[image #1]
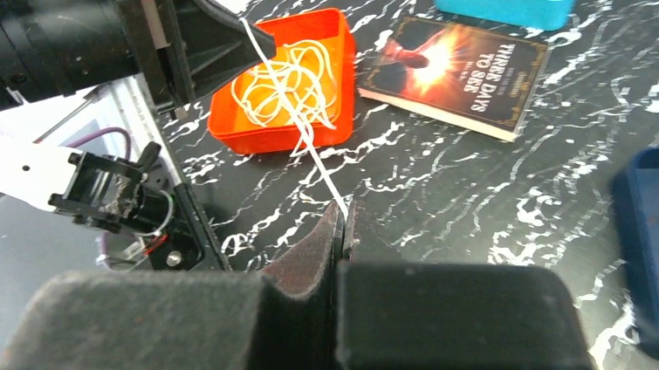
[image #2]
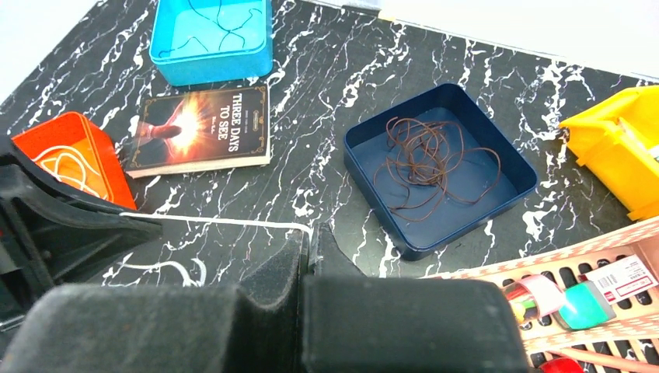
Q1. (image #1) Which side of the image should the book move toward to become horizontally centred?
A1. left

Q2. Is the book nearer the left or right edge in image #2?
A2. left

